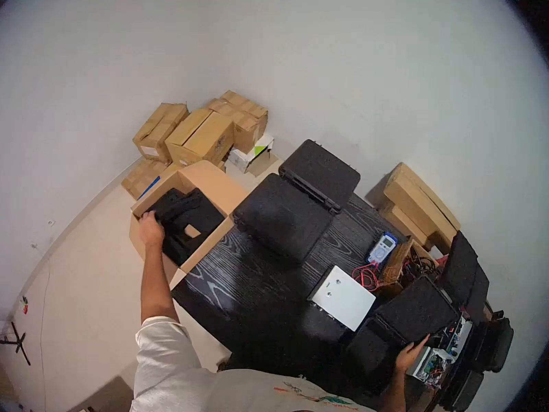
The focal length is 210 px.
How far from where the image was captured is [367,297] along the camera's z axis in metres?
0.621

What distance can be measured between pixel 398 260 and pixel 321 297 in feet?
1.052

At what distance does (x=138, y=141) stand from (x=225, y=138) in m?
0.622

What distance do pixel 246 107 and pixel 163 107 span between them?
0.682 m

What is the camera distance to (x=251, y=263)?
0.678 metres

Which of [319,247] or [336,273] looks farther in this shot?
[319,247]

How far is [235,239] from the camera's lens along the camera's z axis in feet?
2.345

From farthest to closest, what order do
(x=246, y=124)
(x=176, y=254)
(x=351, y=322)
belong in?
(x=246, y=124) > (x=176, y=254) > (x=351, y=322)

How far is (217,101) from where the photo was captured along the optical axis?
1.435 metres

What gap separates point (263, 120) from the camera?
149.6 centimetres

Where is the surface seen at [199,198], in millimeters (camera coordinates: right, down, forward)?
(-304, -30, 818)

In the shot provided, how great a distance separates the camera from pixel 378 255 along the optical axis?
0.708 metres

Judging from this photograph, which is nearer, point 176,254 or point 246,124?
point 176,254

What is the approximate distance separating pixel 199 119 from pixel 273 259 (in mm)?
1117

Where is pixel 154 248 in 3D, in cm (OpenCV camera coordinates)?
(-32.8, 12.0, 50.5)

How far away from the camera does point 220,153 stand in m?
1.375

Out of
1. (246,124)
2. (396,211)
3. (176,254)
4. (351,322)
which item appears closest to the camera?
(351,322)

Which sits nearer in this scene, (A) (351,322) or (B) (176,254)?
(A) (351,322)

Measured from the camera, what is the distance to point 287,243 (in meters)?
0.644

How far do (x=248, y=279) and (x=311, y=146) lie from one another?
0.553 m

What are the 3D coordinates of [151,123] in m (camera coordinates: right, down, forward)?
(-0.883, -0.608, 1.256)

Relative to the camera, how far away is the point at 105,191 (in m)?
1.273

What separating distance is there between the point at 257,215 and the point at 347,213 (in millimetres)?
376
